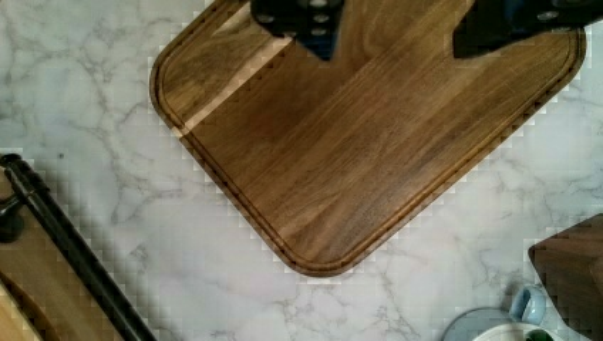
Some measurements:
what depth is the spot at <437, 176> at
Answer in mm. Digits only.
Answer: 446
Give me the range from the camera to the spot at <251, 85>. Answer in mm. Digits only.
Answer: 468
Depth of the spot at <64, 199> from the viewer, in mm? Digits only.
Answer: 494
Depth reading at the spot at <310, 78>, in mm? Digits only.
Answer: 462
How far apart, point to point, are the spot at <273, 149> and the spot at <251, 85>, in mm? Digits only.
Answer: 73
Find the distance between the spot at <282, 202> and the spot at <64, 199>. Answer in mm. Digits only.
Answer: 248
